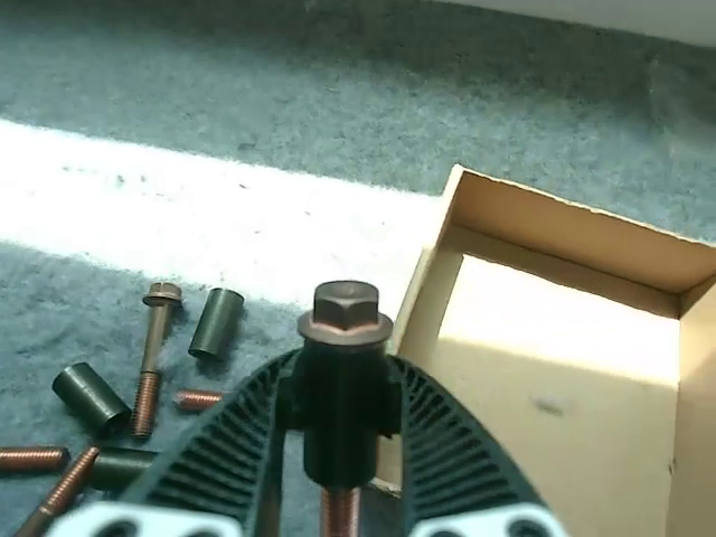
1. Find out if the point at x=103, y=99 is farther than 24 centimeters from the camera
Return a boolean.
True
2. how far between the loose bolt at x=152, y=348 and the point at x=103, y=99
About 18.4 centimeters apart.
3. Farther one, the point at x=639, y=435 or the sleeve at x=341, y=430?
The point at x=639, y=435 is further away.
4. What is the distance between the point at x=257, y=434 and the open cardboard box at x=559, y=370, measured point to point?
Best guess: 20.5 centimeters.
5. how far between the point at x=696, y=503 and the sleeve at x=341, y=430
Looks like 19.5 centimeters.
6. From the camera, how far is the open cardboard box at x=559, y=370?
Roughly 25.9 centimeters.
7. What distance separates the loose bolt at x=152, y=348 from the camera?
Looks like 24.5 centimeters.
